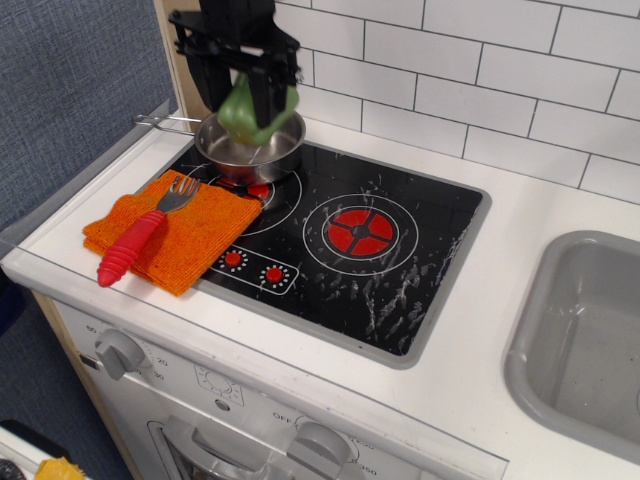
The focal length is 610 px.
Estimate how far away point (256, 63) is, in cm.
40.8
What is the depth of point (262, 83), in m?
0.403
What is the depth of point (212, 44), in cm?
42.6
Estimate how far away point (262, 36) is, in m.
0.395
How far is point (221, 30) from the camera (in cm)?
39.2
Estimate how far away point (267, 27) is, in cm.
40.2
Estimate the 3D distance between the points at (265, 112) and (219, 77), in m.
0.051
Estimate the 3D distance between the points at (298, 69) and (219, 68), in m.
0.074
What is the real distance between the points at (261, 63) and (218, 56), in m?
0.039
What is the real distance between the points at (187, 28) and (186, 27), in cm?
0.1
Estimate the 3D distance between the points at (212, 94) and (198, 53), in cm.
3.4
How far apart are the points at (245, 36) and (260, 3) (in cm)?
2.4
